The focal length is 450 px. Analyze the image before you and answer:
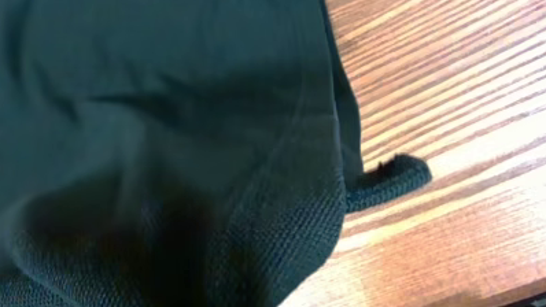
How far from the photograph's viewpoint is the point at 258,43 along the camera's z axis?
324 millimetres

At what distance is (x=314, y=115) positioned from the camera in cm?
31.5

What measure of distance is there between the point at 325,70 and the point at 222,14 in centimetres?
8.6

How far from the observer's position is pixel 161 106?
341 mm

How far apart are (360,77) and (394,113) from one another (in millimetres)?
35

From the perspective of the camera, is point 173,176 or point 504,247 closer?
point 173,176

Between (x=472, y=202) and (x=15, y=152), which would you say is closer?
(x=472, y=202)

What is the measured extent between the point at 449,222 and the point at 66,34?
32.8cm

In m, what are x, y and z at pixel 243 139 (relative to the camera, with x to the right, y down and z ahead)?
(-0.022, -0.011, 0.319)

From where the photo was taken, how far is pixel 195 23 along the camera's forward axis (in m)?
0.326

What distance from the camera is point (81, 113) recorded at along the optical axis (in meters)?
0.352

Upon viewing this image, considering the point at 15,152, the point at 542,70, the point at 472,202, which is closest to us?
the point at 542,70

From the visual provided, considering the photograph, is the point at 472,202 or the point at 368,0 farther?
the point at 472,202

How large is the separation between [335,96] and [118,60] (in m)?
0.171

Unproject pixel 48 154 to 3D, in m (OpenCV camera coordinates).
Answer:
(-0.191, 0.001, 0.361)

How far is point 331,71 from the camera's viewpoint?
0.318 meters

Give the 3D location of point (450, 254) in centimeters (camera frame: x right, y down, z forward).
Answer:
(12.8, 7.3, 34.5)

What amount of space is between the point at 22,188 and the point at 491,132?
37.3 cm

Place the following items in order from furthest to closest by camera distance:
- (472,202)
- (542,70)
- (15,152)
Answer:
(15,152), (472,202), (542,70)

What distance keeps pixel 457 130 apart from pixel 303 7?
138mm

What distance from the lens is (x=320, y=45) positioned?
0.316 metres

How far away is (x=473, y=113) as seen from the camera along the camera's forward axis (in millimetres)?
321

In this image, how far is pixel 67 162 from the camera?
35.8 centimetres
